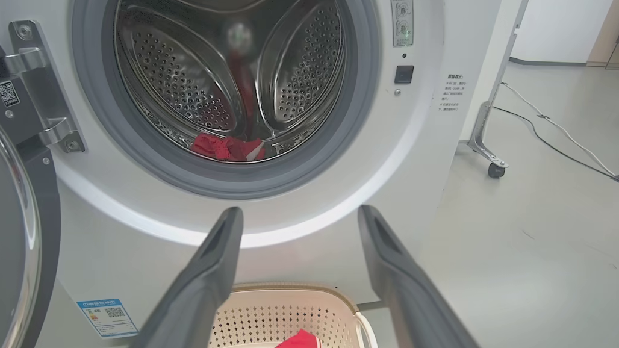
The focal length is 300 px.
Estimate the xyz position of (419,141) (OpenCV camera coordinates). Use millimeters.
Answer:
(136, -39, 367)

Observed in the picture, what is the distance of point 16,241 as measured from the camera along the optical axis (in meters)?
0.18

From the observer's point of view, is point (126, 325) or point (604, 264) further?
point (604, 264)

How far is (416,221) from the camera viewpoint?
1.464ft

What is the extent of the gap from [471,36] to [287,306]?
42.7 cm

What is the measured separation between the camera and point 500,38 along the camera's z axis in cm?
89.4

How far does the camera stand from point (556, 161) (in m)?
1.13

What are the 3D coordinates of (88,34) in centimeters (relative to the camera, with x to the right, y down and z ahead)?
(-20.6, -13.1, 25.3)

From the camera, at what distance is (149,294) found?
41.9 cm

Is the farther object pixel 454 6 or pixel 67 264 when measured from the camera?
pixel 67 264

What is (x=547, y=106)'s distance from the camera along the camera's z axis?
5.497 feet

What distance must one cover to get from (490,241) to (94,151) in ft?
2.77

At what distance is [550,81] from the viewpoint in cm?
214.3

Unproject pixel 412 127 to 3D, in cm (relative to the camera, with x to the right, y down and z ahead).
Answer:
(12.7, -5.6, 36.5)

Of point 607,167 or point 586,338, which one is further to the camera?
point 607,167

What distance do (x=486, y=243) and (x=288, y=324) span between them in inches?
21.88

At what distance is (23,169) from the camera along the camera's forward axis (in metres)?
0.17

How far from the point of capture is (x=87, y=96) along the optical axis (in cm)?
28.1

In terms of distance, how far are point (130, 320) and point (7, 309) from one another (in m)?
0.30

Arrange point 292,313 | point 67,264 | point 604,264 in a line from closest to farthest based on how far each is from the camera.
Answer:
1. point 67,264
2. point 292,313
3. point 604,264

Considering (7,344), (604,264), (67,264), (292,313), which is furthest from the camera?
(604,264)

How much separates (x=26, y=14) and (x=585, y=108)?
2.36 meters

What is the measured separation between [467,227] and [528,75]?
211.3 centimetres
